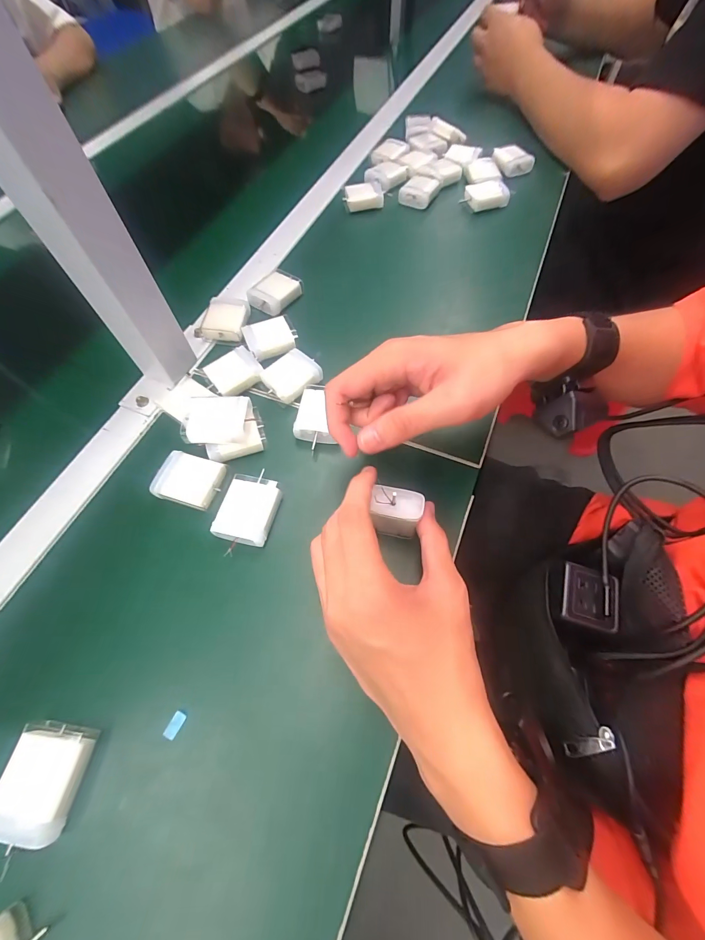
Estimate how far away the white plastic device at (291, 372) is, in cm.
34.4
